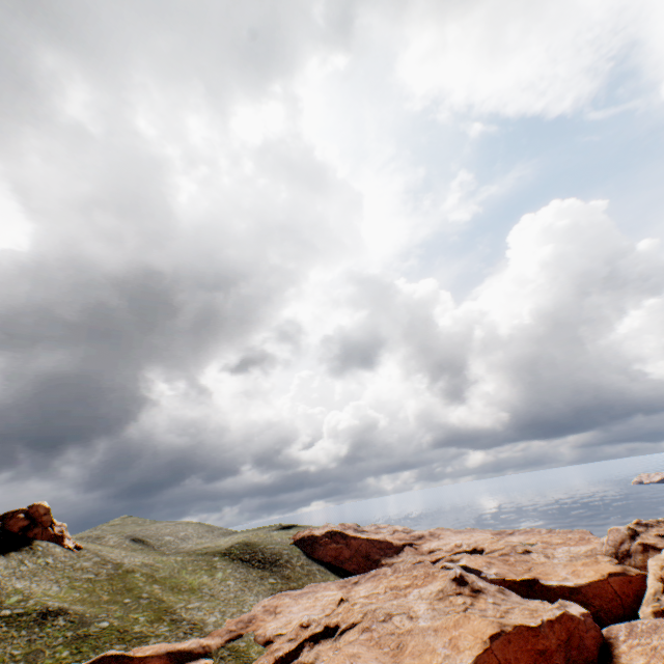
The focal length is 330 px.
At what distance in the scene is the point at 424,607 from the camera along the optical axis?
4441cm

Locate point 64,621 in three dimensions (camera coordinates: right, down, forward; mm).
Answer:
(-35582, 38622, 44219)

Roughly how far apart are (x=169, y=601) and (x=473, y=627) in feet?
148

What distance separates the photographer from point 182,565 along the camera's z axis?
65375 millimetres

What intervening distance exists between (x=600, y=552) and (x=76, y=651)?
89387mm

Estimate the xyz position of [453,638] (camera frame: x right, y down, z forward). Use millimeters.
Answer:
(12875, 32378, 35062)

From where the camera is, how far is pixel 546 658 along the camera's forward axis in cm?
3497

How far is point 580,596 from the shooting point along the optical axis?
49.2 meters

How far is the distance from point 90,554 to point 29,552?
968cm

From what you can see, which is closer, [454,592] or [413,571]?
[454,592]

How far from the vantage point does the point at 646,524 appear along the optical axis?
6738 cm

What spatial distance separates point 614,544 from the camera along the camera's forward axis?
2557 inches

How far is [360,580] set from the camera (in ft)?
198

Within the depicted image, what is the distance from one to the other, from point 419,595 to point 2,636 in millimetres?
55108

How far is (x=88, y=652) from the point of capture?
132 ft

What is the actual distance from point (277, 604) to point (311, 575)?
14412 mm

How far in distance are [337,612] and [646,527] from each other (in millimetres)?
66172

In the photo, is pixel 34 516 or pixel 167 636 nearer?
pixel 167 636

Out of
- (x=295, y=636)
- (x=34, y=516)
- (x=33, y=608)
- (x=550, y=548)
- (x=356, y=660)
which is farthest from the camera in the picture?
(x=550, y=548)

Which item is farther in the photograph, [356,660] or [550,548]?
[550,548]

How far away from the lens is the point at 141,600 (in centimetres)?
5169

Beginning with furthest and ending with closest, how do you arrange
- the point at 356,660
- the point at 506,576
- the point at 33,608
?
the point at 506,576 > the point at 33,608 > the point at 356,660

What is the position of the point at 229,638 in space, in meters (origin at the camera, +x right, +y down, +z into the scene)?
(-13.64, 40.92, 44.31)
